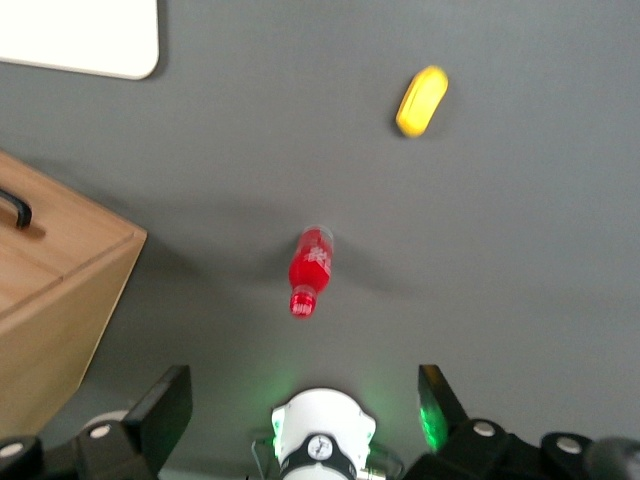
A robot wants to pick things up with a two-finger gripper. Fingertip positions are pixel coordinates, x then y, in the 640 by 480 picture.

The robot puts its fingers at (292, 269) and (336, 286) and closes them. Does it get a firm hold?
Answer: No

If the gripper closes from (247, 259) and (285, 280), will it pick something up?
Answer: No

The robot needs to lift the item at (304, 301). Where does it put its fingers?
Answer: [[283, 290], [326, 298]]

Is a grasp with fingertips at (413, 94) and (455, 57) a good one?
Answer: No

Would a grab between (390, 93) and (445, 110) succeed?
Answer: Yes

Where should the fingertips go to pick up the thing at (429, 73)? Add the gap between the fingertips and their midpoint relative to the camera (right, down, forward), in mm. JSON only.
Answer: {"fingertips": [[398, 91], [438, 111]], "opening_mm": 56, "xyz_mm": [117, -174, 480]}

